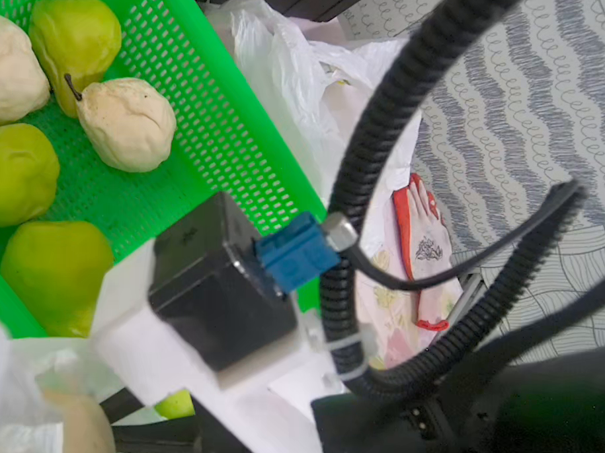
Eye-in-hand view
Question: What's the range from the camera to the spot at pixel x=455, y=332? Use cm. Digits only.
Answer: 17.5

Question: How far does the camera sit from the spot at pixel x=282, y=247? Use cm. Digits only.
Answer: 10.9

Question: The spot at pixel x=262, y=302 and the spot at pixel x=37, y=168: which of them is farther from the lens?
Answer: spot at pixel x=37, y=168

